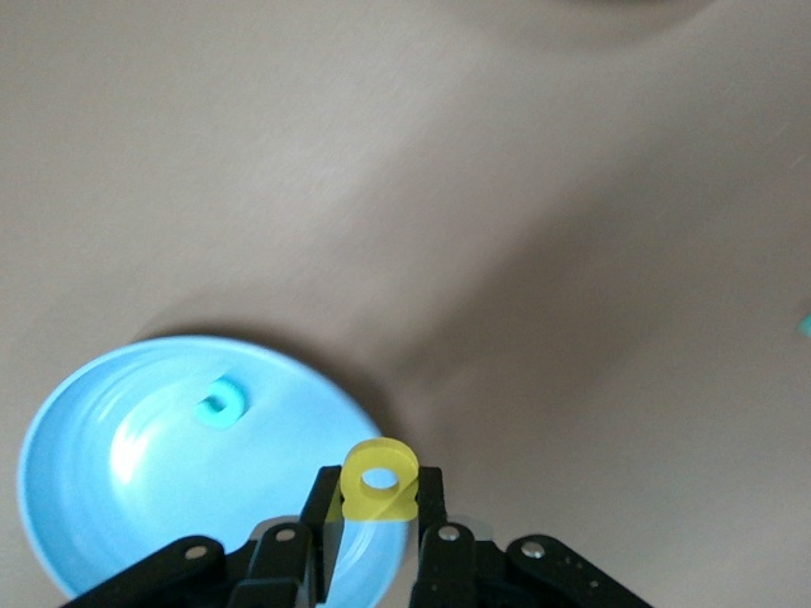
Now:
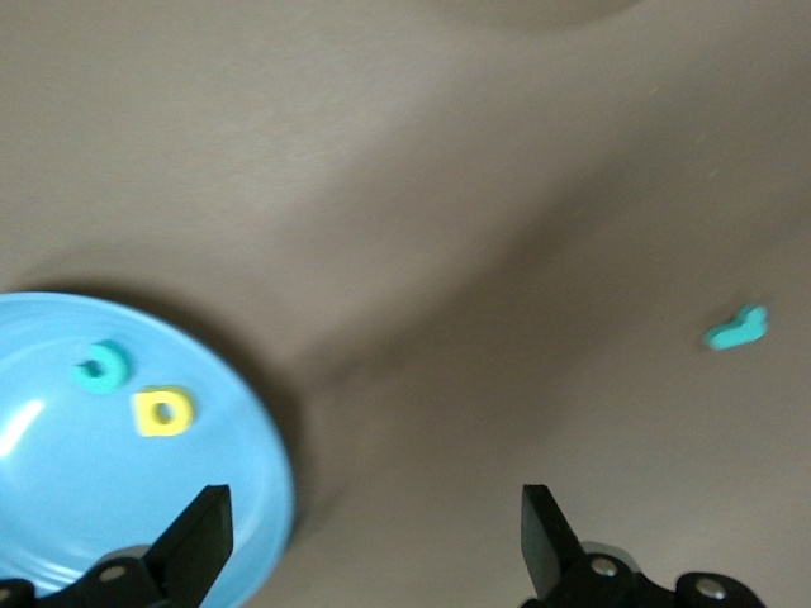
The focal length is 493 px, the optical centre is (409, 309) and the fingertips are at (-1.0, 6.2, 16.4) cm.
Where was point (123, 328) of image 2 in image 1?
[238, 362]
